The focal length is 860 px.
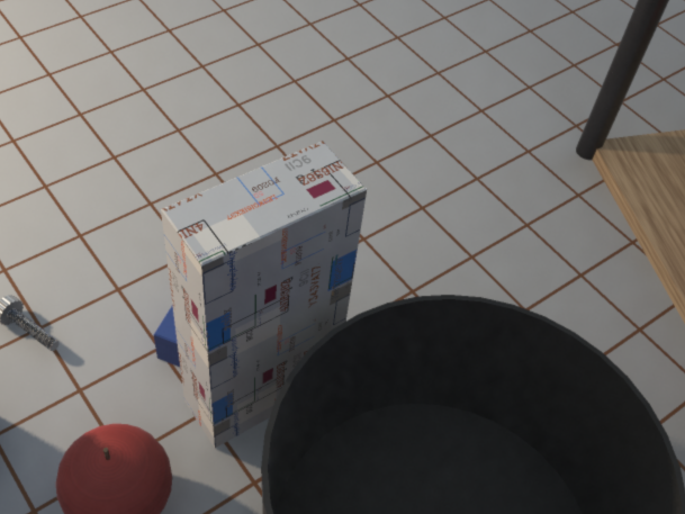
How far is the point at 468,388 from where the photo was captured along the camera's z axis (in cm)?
52.9

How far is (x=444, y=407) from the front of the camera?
54.9cm

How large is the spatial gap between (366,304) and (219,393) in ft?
0.51

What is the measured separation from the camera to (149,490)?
17.86 inches

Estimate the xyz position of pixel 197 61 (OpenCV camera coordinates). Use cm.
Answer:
(-12.5, -16.8, 74.1)

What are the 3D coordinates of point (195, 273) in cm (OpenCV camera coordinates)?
(-6.7, 0.8, 39.2)

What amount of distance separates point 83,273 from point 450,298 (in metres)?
0.27

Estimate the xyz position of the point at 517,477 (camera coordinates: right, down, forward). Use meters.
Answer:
(0.107, 0.134, 0.523)

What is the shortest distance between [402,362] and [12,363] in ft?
0.81

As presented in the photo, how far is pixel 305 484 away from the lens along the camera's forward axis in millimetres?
509

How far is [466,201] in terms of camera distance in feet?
2.19

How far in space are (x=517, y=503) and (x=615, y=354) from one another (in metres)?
0.14

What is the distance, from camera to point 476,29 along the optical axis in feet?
2.63

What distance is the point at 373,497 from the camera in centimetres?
50.7

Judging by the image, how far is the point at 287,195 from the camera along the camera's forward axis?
1.336ft

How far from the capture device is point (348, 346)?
46.5 cm

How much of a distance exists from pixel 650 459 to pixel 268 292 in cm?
21.0
